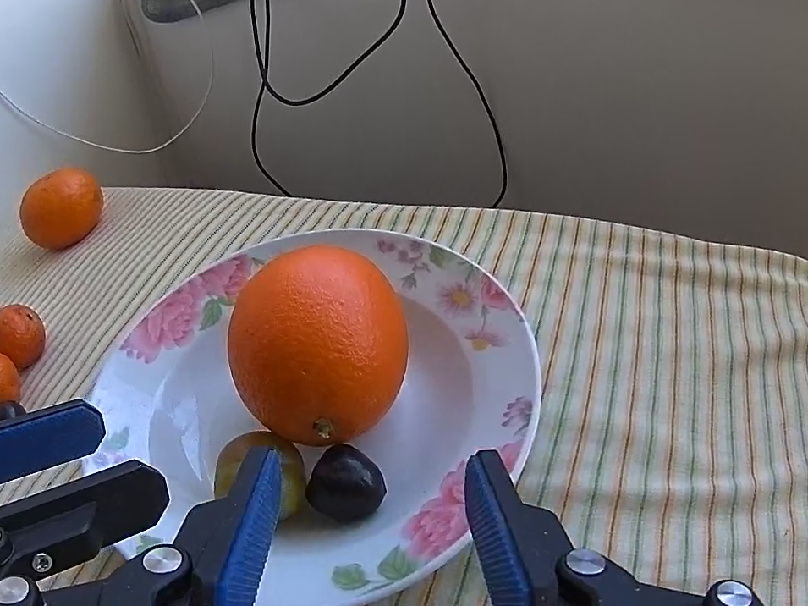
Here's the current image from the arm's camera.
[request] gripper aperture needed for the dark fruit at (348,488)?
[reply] 2.4 cm
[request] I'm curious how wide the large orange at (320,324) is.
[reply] 6.0 cm
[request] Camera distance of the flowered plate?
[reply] 20.7 cm
